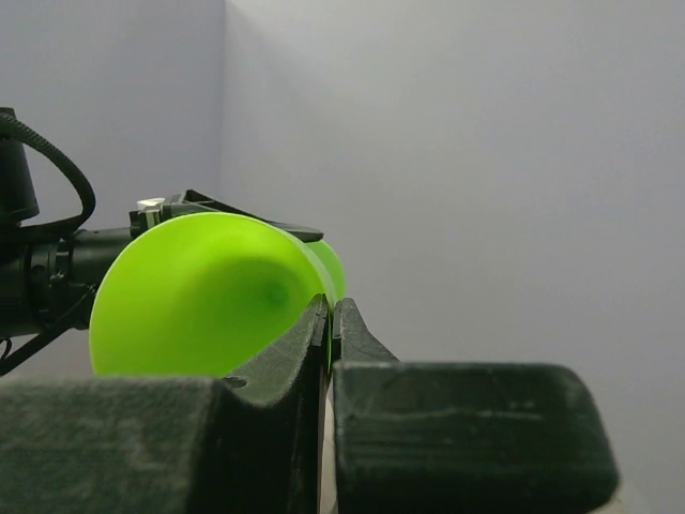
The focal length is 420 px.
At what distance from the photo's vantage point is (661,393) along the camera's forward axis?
0.52 metres

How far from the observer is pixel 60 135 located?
54.8cm

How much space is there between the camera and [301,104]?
0.70m

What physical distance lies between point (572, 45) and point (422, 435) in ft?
2.00

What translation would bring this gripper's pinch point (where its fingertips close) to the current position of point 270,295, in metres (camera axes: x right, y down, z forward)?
(-0.032, 0.001, 0.033)

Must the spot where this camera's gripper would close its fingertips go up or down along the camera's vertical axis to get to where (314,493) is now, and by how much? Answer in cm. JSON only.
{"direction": "down", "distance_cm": 3.0}

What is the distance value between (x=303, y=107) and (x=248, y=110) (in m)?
0.12

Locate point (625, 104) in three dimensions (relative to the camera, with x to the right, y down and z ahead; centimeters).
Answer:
(32.7, -17.8, 49.5)

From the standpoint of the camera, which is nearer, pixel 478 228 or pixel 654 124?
pixel 654 124

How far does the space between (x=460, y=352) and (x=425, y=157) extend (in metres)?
0.29

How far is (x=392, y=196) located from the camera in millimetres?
651

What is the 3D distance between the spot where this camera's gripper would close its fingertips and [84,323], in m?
0.18

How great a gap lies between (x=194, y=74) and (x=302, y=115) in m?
0.20

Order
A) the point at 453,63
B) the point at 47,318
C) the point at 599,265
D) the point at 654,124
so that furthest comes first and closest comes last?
the point at 453,63
the point at 599,265
the point at 654,124
the point at 47,318

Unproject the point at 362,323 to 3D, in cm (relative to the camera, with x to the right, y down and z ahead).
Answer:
(0.3, 1.9, 11.4)

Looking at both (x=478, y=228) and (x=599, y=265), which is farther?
(x=478, y=228)

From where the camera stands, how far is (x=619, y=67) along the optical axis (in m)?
0.49

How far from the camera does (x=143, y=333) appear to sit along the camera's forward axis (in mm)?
147

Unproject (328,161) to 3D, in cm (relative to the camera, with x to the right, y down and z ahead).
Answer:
(-3.7, -15.3, 69.3)

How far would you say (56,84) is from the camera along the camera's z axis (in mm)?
535

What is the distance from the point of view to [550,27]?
518 mm

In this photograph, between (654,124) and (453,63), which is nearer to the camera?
(654,124)

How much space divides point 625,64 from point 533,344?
36.7cm

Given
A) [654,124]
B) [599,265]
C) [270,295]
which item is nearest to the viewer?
[270,295]

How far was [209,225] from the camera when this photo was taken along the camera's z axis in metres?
0.15

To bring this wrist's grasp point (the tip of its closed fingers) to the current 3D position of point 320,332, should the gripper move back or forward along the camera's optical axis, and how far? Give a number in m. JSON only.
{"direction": "back", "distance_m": 0.039}

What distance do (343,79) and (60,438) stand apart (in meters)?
0.69
